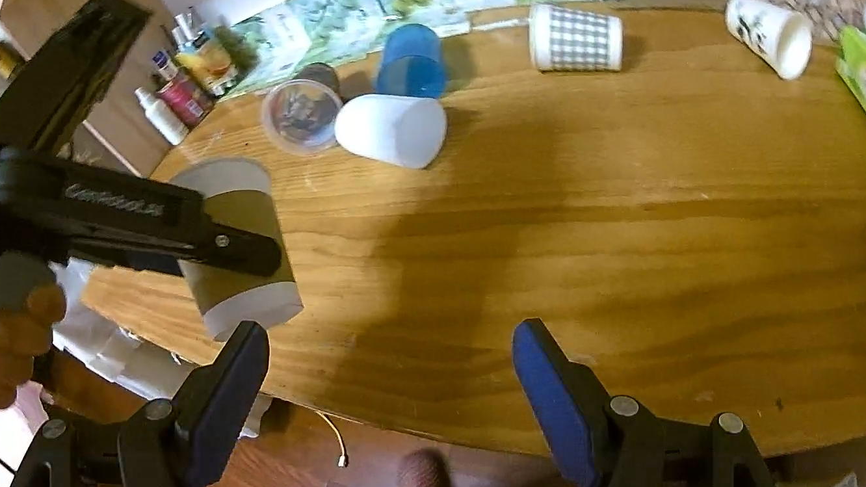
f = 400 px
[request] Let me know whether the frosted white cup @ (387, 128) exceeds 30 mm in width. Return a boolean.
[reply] True
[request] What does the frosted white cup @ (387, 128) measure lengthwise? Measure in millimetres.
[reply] About 100 mm
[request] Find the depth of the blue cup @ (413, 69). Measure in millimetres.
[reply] About 380 mm
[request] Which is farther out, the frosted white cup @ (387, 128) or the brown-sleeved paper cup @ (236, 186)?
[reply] The frosted white cup
